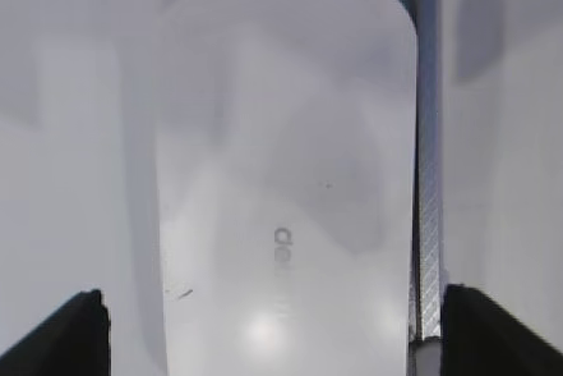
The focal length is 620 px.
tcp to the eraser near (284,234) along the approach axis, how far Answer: 4.5 cm
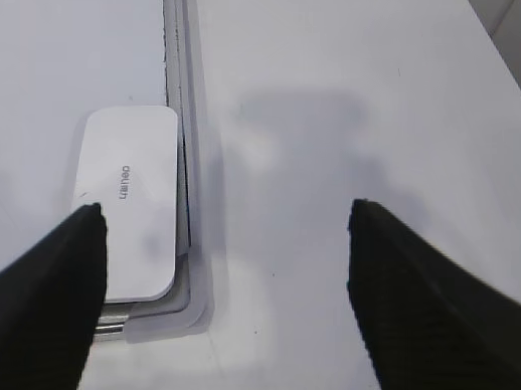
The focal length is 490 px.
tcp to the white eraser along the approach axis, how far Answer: 14.1 cm
